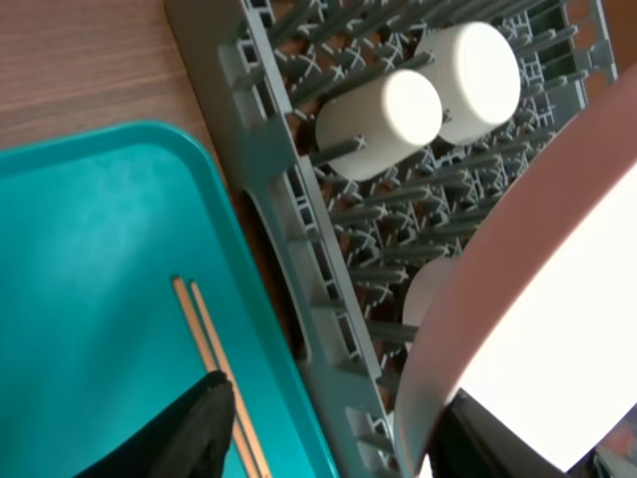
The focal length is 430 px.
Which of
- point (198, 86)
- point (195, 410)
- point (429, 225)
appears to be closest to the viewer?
point (195, 410)

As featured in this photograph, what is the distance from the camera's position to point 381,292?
1.289ft

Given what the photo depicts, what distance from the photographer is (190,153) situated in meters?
0.329

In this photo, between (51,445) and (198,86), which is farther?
(198,86)

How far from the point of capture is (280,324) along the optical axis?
14.47 inches

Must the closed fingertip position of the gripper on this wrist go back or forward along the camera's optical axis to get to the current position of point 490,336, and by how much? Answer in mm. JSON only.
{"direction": "back", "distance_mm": 21}

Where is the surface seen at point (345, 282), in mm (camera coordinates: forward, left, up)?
(287, -18, -29)

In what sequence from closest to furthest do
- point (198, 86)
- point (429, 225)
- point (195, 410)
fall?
1. point (195, 410)
2. point (198, 86)
3. point (429, 225)

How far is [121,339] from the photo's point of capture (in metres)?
0.304

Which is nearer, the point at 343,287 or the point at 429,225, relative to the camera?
the point at 343,287

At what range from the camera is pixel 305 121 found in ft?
1.255

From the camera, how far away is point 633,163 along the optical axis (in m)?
0.067

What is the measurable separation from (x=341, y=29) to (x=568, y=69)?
338mm

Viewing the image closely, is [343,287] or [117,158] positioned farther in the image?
[117,158]

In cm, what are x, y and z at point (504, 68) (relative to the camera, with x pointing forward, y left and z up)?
(40.4, -17.7, 16.2)

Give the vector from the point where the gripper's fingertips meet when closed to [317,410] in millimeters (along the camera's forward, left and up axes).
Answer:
(278, 2, -115)

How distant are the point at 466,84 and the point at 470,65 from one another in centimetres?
1.9

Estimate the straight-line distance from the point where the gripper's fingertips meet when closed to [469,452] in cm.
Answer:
3.7

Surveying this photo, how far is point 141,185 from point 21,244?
84 mm

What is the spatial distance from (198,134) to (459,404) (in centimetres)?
31.7

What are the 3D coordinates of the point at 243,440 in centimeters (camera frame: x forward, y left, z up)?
(34.1, 5.9, -15.9)

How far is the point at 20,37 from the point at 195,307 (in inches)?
8.53

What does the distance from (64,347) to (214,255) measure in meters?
0.118

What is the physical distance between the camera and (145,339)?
31.2 cm

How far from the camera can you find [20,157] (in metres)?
0.273

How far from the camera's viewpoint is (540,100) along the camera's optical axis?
57.3cm

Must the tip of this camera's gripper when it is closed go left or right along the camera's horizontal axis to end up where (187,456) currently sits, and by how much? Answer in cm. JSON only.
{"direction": "left", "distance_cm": 2.2}
